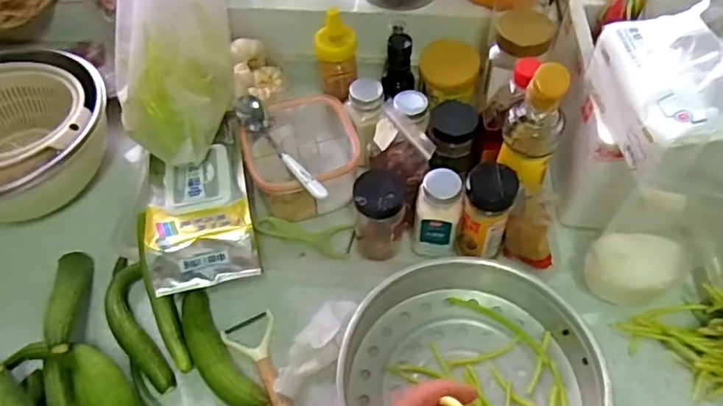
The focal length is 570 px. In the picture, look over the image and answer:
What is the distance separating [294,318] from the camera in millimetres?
657

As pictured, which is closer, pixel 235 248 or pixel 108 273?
pixel 235 248

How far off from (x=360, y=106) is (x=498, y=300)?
0.291 meters

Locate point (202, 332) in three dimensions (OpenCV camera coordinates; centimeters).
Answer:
(-17.0, 14.0, 61.3)

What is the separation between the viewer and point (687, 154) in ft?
1.666

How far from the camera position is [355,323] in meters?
0.591

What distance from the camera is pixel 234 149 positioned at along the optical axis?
2.315 feet

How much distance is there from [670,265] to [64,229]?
75.1cm

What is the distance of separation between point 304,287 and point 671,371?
0.417m

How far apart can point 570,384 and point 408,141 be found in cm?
31.8

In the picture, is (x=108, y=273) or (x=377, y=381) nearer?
(x=377, y=381)

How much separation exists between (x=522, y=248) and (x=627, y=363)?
0.163 m

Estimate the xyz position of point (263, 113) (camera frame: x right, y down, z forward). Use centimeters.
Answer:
(-12.4, -11.3, 72.2)

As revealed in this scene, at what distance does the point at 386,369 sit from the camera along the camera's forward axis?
61.9 cm

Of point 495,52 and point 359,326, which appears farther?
point 495,52

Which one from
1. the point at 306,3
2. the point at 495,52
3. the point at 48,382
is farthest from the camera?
the point at 306,3

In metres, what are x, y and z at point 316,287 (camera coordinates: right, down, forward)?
(-0.054, 0.102, 0.687)

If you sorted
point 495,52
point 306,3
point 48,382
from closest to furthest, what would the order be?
point 48,382, point 495,52, point 306,3

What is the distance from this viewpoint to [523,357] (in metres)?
0.621

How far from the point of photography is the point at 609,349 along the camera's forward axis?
2.042ft

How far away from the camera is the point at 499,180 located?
60.2cm

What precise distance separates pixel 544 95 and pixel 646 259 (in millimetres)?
233

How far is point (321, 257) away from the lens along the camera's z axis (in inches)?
27.70
